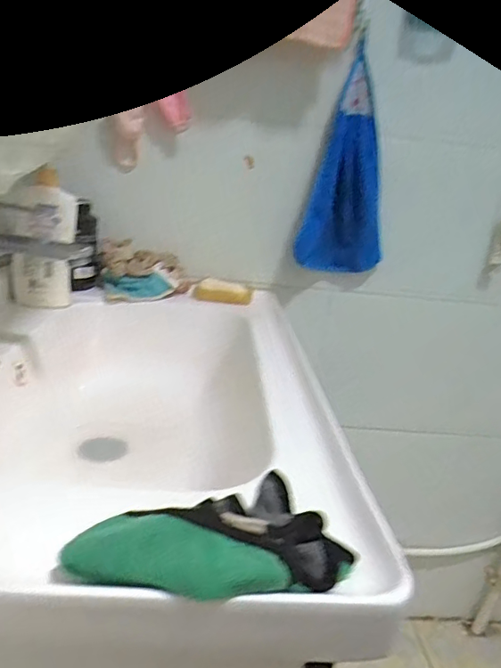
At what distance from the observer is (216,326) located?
867mm

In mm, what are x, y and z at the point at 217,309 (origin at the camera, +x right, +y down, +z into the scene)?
(-58, -43, 917)

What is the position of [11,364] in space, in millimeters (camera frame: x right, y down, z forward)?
(-286, 37, 619)

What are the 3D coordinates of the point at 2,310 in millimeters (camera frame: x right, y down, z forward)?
(-374, -36, 780)

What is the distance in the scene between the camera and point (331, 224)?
0.944 meters

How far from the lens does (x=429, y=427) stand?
145.2cm

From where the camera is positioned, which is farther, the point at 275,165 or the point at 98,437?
the point at 275,165

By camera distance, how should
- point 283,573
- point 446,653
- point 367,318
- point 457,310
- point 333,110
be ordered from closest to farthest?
1. point 283,573
2. point 333,110
3. point 446,653
4. point 457,310
5. point 367,318

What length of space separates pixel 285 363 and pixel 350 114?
513 millimetres

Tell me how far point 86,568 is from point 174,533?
0.046m

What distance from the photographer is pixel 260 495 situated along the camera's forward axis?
32.1cm

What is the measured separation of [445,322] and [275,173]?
0.688m

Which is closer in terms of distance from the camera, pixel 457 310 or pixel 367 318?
pixel 457 310

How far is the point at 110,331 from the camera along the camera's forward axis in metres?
0.841

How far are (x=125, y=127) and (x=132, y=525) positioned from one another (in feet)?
2.616

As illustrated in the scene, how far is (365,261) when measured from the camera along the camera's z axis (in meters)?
0.965

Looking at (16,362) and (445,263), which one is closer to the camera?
(16,362)

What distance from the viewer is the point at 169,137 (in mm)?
926

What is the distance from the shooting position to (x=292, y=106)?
0.890 meters

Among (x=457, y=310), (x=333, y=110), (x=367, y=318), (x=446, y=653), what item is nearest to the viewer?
(x=333, y=110)

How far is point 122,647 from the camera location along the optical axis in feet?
0.873

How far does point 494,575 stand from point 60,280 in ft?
3.598

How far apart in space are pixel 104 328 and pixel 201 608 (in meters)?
0.640
